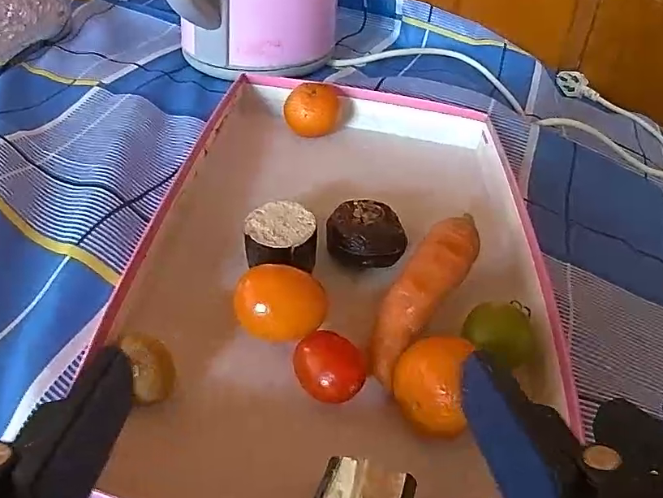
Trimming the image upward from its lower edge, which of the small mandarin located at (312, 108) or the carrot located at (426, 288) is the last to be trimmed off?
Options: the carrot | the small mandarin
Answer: the small mandarin
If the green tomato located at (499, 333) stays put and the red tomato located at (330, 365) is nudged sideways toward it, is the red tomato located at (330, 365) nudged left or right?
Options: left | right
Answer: right
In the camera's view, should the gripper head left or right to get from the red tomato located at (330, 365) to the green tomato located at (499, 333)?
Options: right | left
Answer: right
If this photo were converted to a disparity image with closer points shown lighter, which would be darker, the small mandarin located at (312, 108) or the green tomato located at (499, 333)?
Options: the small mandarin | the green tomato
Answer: the small mandarin
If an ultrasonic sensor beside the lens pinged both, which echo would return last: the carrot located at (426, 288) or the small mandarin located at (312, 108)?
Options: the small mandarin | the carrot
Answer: the small mandarin
